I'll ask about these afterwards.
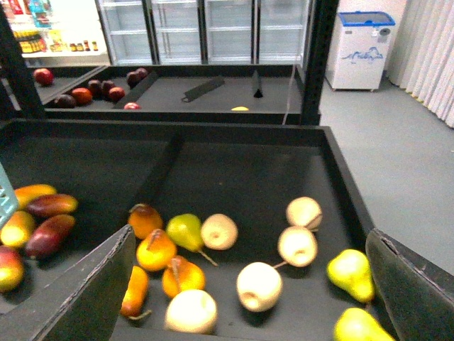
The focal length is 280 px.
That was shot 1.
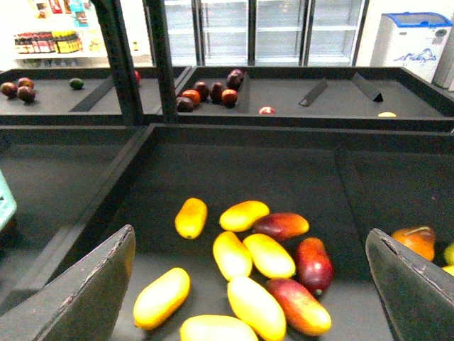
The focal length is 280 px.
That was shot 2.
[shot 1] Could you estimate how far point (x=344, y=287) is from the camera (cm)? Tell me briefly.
The range from the camera to point (x=344, y=287) is 51.3 centimeters.
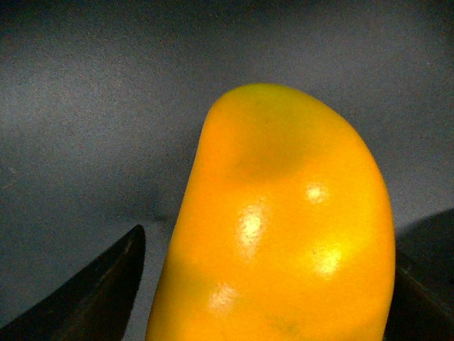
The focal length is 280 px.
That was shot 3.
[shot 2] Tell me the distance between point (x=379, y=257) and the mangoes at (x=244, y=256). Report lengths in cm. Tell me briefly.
Measured point to point, point (x=379, y=257) and the mangoes at (x=244, y=256) are 45.9 centimeters apart.
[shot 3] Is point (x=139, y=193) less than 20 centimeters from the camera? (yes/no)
Yes.
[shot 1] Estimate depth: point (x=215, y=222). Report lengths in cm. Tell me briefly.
From where the picture was taken, point (x=215, y=222) is about 60.8 centimeters away.
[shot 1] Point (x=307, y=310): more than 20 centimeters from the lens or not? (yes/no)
Yes.
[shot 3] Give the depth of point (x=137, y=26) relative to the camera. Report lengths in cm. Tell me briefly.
The distance between the lens and point (x=137, y=26) is 9.6 centimeters.
